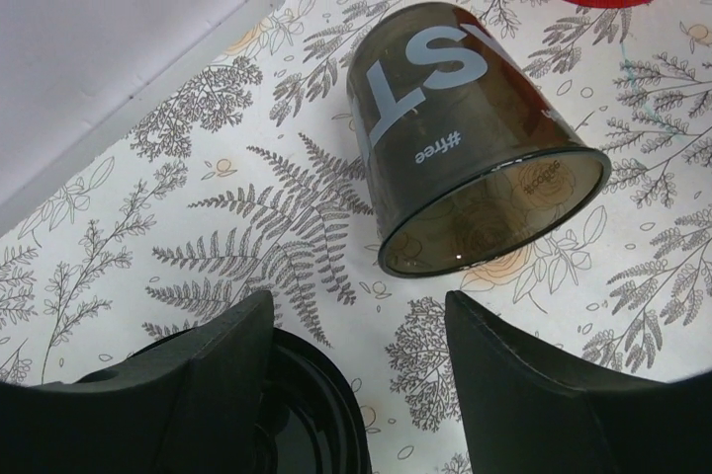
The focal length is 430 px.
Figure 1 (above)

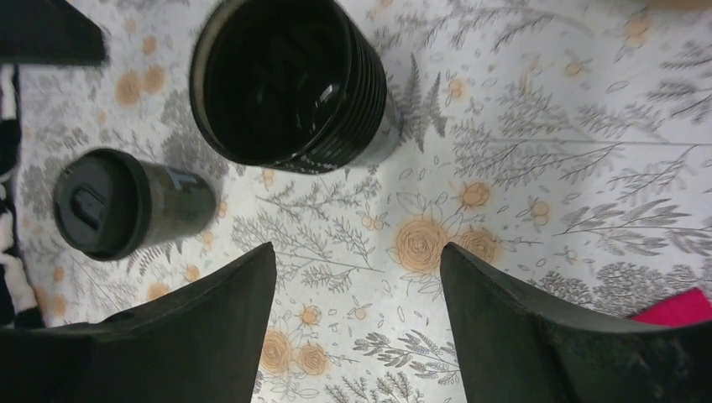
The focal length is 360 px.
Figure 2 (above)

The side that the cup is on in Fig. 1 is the right.
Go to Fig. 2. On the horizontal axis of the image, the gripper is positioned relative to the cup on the right.
